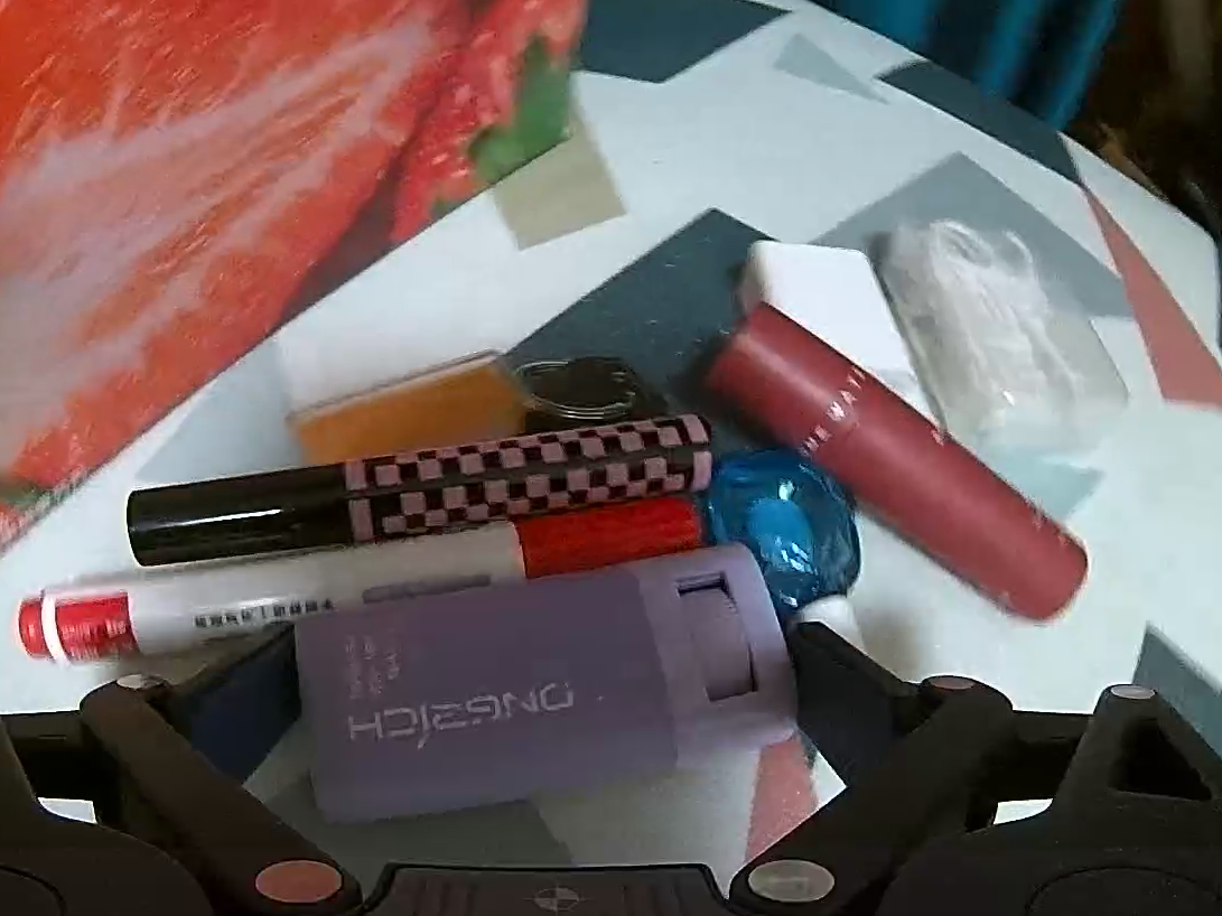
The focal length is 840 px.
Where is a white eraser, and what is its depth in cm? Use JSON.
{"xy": [831, 291], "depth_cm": 20.9}
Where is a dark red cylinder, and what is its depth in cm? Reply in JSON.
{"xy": [775, 372], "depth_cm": 17.1}
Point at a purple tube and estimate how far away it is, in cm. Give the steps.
Location: (483, 695)
Endpoints: (528, 581), (562, 790)
Size in the image = √((562 − 528)² + (790 − 581)²) = 212 px
Physical size ≈ 3.3 cm
Depth = focal length × physical size ÷ size in the image = 840 × 3.3 ÷ 212 = 13.1 cm
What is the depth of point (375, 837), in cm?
14.1
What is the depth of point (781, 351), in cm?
17.1
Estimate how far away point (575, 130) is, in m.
0.286
